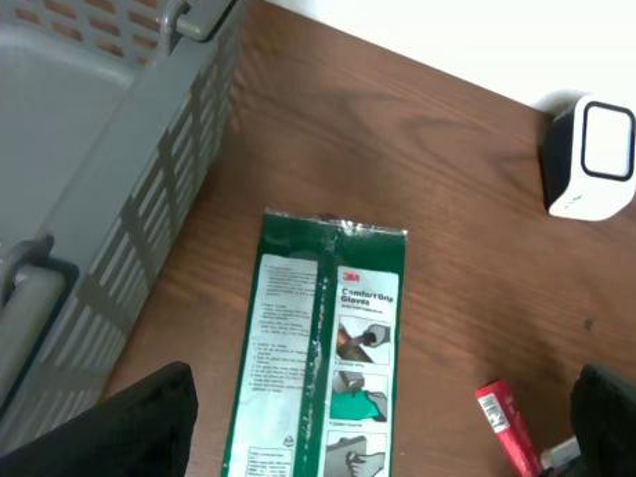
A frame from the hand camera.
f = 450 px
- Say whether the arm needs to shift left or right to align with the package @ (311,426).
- Left.
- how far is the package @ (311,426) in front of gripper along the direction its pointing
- 19.4cm.
